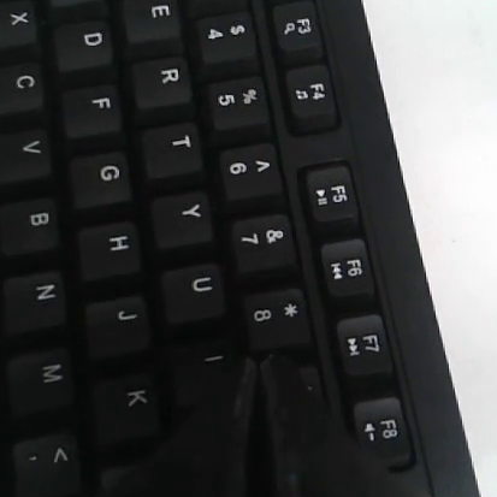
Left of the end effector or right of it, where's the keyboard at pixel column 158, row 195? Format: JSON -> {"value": "left"}
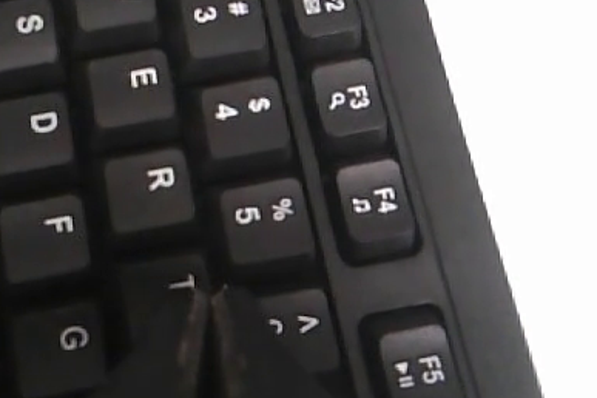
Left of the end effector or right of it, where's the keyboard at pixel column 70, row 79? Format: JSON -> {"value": "left"}
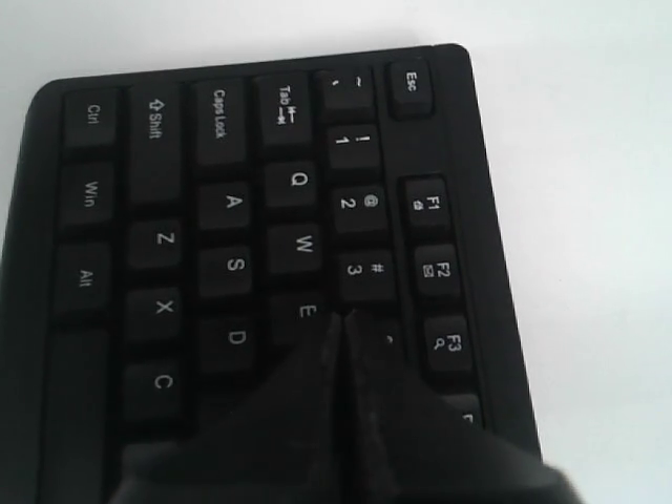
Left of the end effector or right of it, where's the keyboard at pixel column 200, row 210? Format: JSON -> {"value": "left"}
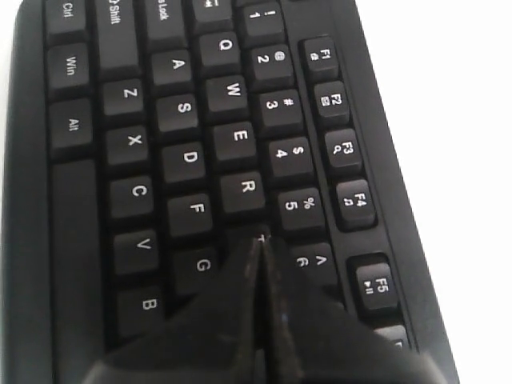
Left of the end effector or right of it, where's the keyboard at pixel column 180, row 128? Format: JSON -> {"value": "left"}
